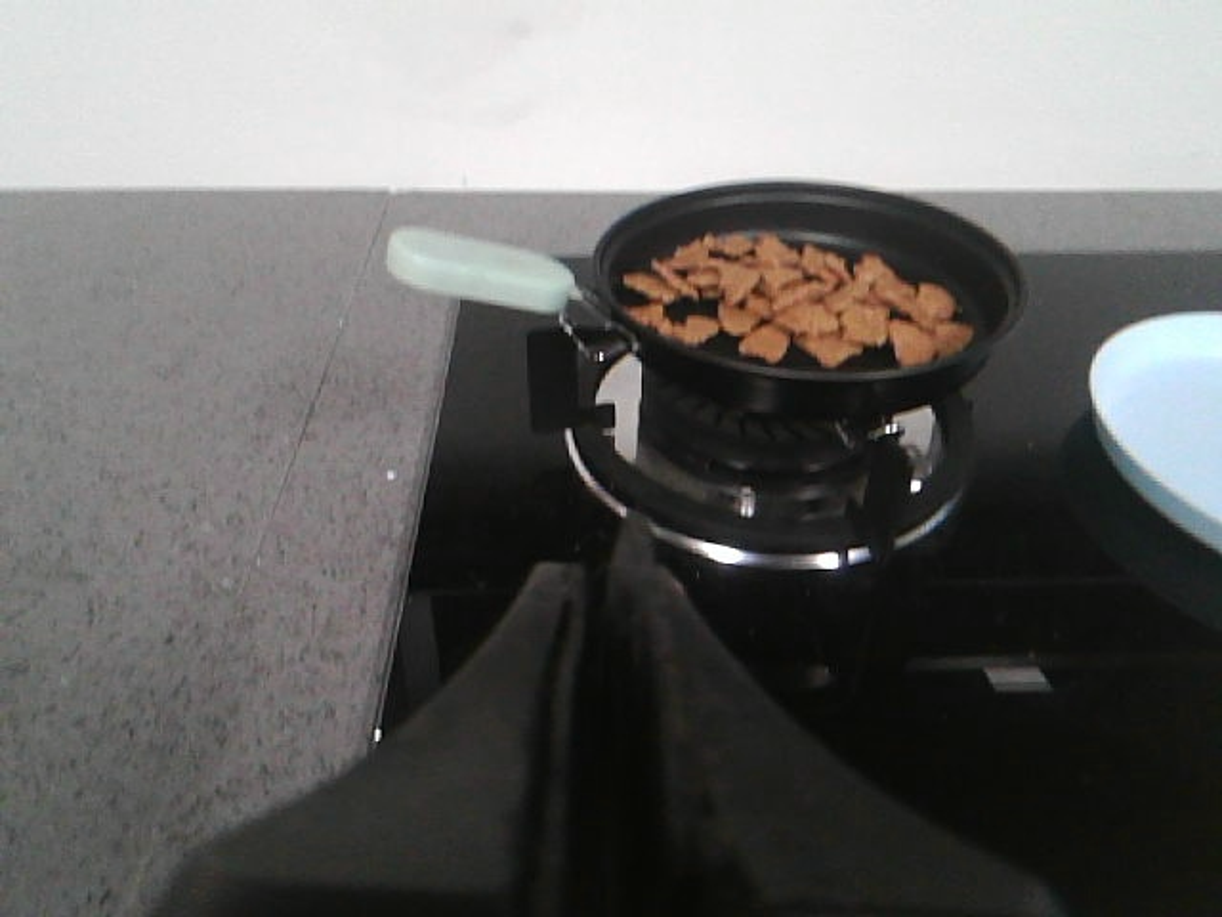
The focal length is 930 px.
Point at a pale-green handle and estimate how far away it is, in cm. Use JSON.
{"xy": [430, 258], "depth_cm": 30.6}
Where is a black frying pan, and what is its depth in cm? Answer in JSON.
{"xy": [923, 239], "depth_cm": 41.2}
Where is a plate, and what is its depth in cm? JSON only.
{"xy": [1156, 373], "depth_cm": 43.6}
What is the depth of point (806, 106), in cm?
61.7
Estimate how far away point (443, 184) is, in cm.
64.2
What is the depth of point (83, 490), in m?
0.394
